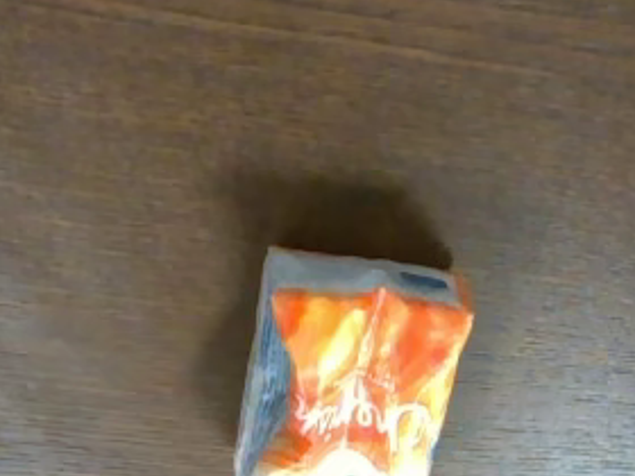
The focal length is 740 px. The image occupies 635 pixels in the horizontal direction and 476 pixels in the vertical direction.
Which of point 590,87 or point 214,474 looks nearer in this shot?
point 590,87

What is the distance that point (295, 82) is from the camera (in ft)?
0.596

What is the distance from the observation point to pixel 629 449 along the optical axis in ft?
0.715

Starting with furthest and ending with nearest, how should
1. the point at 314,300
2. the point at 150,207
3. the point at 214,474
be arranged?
the point at 214,474 → the point at 150,207 → the point at 314,300

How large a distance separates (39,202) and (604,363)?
162 mm

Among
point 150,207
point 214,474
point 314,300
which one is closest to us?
point 314,300

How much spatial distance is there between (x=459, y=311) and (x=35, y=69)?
0.118 metres

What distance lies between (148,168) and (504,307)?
4.02 inches

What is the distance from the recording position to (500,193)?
19.0 centimetres

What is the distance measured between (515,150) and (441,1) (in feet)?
0.134

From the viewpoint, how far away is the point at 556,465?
0.725ft

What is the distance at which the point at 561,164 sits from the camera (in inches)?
7.36

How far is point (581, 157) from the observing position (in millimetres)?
186

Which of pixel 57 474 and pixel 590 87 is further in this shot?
pixel 57 474

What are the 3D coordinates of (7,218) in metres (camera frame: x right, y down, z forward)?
(-0.082, -0.005, 0.197)

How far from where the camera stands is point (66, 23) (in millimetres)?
178

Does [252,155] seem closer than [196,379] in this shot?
Yes

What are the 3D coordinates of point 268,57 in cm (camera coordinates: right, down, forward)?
(-1.2, -4.3, 18.0)

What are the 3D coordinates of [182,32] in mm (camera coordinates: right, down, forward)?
(-32, -48, 178)

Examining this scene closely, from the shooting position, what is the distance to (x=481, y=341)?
206mm

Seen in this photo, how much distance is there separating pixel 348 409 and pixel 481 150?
0.073 m

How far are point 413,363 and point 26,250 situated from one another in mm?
109

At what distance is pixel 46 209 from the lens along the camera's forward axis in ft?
0.642
